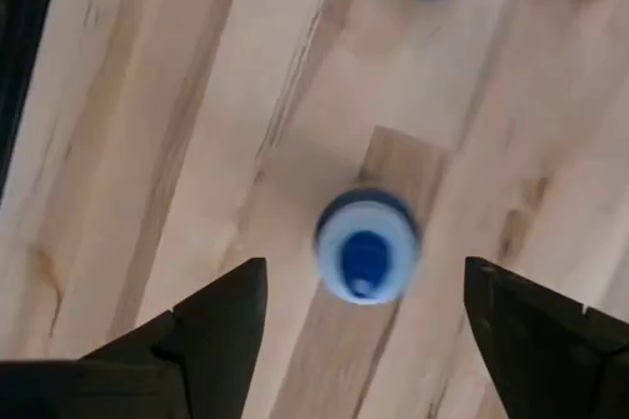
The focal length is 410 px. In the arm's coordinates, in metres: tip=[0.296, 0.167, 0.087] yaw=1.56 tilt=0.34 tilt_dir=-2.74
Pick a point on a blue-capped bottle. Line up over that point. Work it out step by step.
Blue-capped bottle: at (365, 243)
Going straight down, the gripper lands at: (370, 271)
Error right in the picture ≈ -0.001 m
Error up in the picture ≈ 0.008 m
Picture right, in the arm's axes = (cos(yaw), sin(yaw)) = (cos(1.56), sin(1.56)) = (0.011, 1.000)
Picture up, in the arm's axes = (-sin(yaw), cos(yaw)) = (-1.000, 0.011)
Move = error right × picture right + error up × picture up = -0.001 × (0.011, 1.000) + 0.008 × (-1.000, 0.011) = (-0.008, -0.001) m
New position = tip + move = (0.296, 0.167) + (-0.008, -0.001) = (0.288, 0.166) m
Distance to move = √((-0.008)² + (-0.001)²) = 0.008 m
Lined up to begin with (within 0.02 m)? 0.008 < 0.02, so yes
